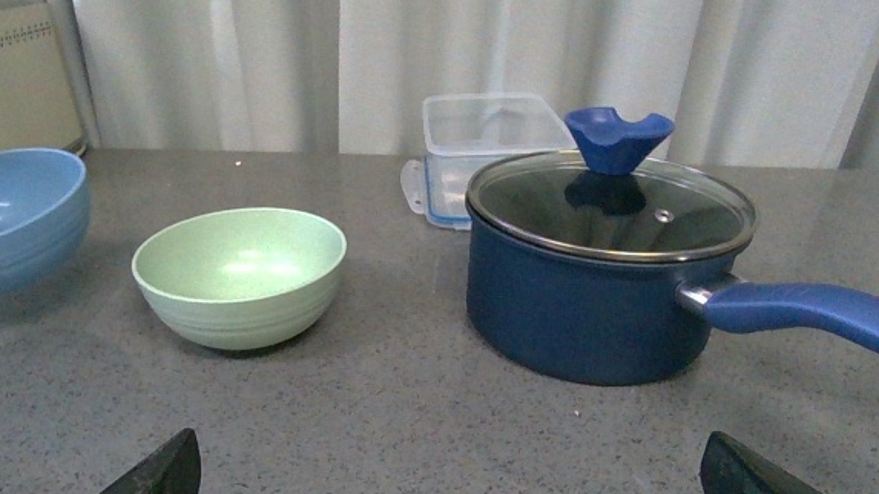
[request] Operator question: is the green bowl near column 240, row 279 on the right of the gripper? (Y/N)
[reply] N
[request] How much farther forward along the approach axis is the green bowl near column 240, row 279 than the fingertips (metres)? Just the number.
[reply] 0.320
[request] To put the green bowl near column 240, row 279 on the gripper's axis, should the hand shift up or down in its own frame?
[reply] down
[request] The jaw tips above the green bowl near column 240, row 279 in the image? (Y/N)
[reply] N
